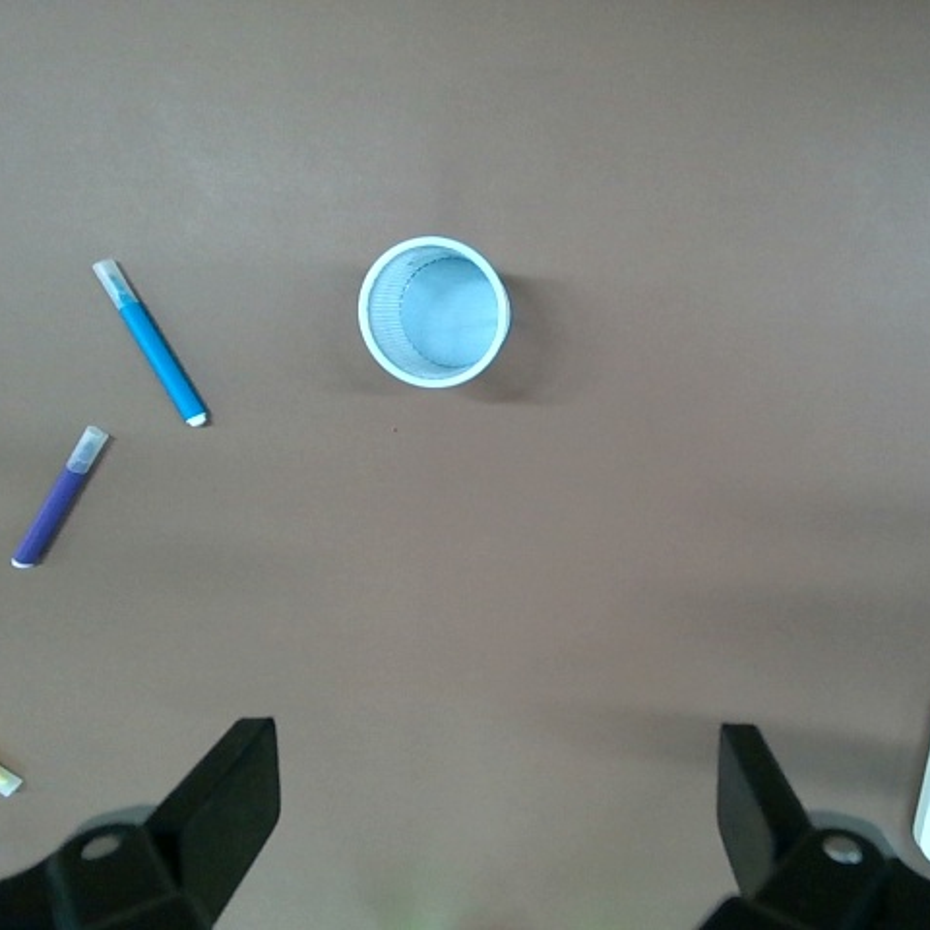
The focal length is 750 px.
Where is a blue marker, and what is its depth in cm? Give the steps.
Location: (107, 270)
Edges: (102, 262), (202, 425)
Size in the image = sqrt((202 - 102)^2 + (425 - 262)^2) = 191 px
Real size ≈ 13.7 cm
Distance from the camera = focal length * real size / size in the image = 750 * 13.7 / 191 = 53.8 cm
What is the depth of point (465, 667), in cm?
60.5
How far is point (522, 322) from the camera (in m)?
0.549
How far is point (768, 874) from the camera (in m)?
0.111
